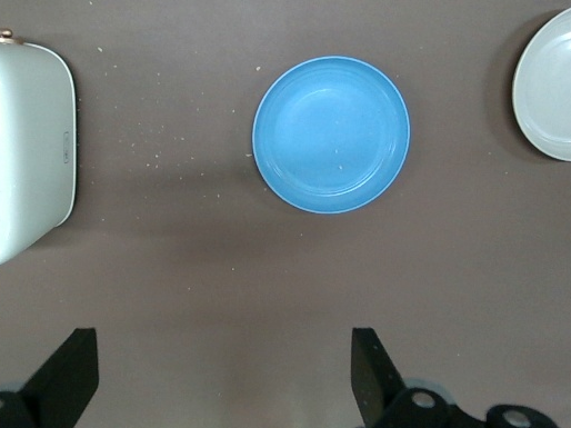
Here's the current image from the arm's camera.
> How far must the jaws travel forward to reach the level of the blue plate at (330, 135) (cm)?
40.2 cm
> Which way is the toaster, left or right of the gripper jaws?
left
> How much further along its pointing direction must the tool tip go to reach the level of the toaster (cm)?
26.5 cm
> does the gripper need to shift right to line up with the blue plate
yes
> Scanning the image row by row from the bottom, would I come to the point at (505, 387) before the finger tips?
yes
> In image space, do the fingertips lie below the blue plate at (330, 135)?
yes
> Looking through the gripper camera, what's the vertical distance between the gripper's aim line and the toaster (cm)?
up by 6.4 cm
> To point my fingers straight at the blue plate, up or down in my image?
up
